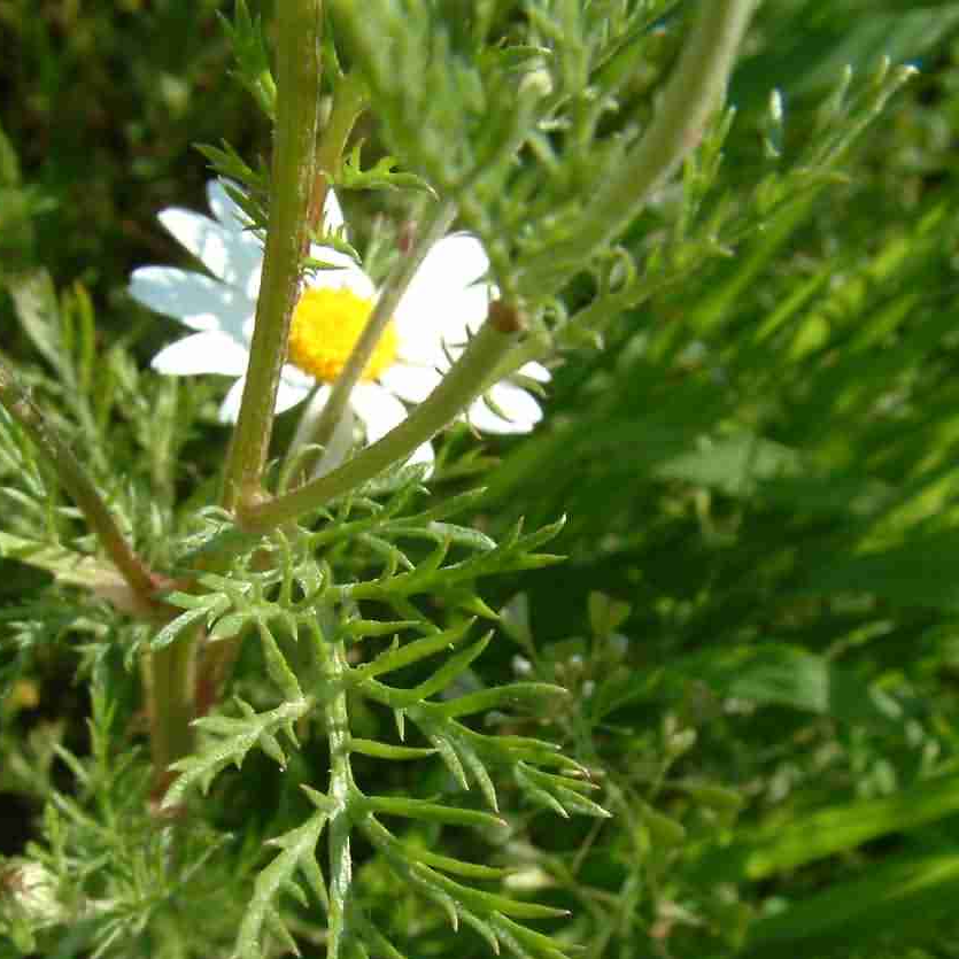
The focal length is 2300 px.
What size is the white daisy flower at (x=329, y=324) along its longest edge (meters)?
0.03 m.
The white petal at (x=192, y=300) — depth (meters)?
0.16 m.
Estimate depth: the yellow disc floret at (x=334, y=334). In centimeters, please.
16 cm.
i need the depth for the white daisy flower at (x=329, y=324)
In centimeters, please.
16 cm.
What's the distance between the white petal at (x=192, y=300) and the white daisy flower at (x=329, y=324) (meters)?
0.01 m.
